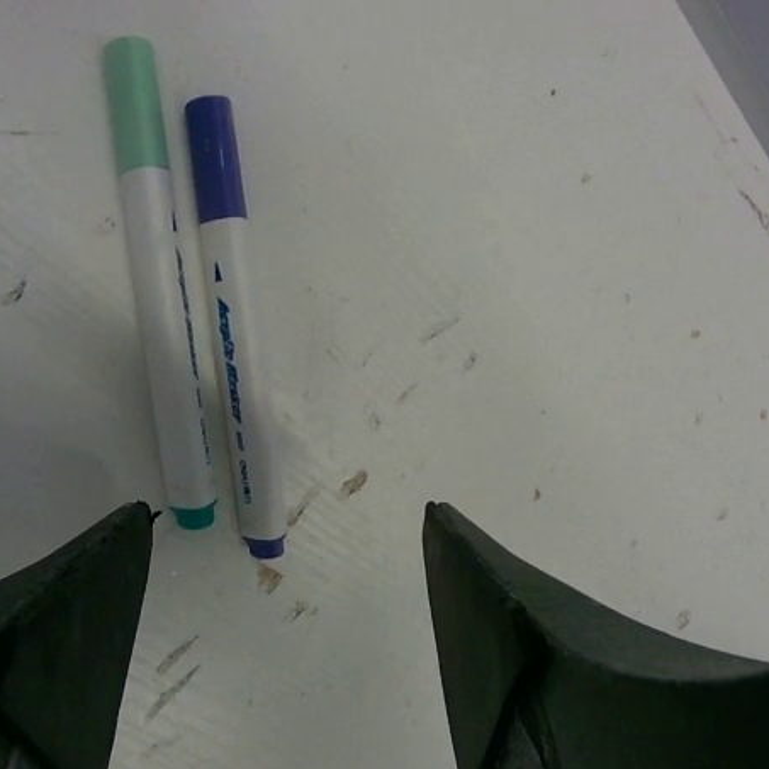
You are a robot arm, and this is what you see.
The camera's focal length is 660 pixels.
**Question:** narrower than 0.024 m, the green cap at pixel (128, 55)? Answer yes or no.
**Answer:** Yes

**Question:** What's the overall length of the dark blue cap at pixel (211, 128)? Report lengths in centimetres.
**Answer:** 3.0 cm

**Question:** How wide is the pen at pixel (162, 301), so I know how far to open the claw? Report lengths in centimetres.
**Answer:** 1.3 cm

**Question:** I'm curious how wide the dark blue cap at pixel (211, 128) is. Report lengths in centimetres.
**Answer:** 1.2 cm

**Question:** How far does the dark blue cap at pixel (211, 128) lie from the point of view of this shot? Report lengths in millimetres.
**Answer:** 166 mm

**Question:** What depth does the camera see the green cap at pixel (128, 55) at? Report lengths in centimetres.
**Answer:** 15.9 cm

